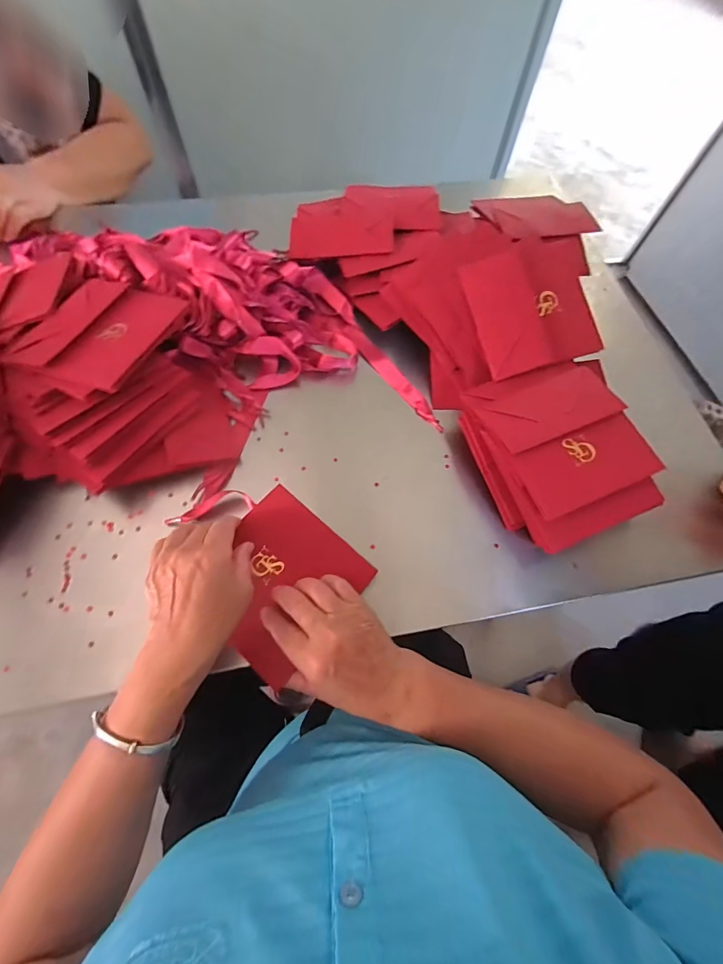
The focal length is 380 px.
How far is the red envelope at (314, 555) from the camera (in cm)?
37.3
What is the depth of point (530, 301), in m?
0.438
